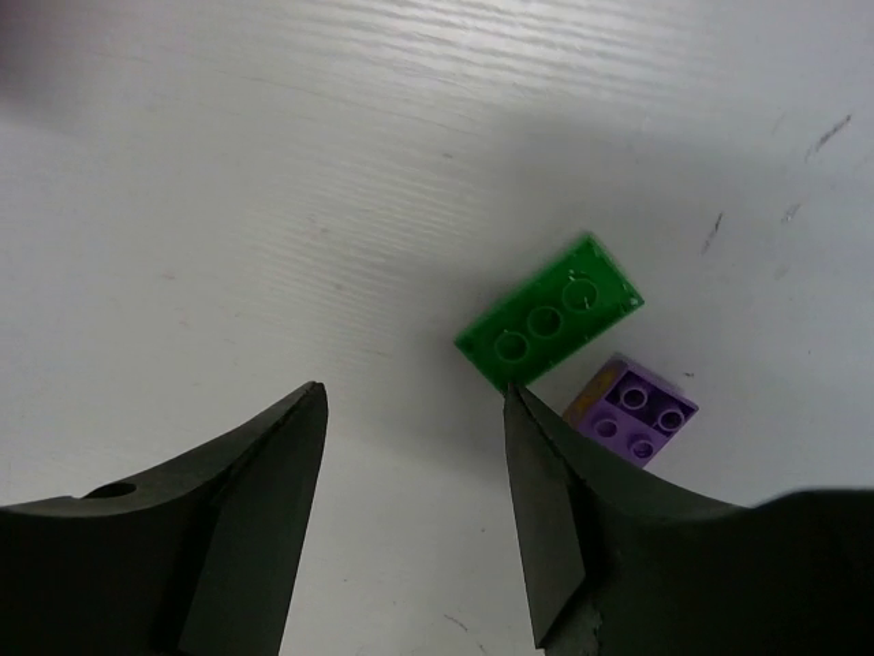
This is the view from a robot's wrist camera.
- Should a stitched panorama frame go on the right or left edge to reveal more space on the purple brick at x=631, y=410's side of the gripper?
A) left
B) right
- B
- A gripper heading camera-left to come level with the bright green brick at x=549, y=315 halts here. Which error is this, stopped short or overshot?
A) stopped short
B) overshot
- B
